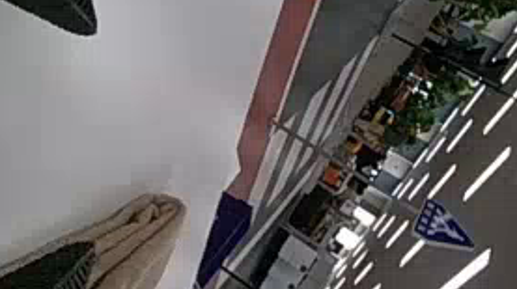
- Depth of the blue sign at (437, 228) from the viewer? Roughly is fine.
- 11 ft
- Please check if the blue sign at (437, 228)'s width goes beyond 0.97 ft. Answer yes or no.
- yes
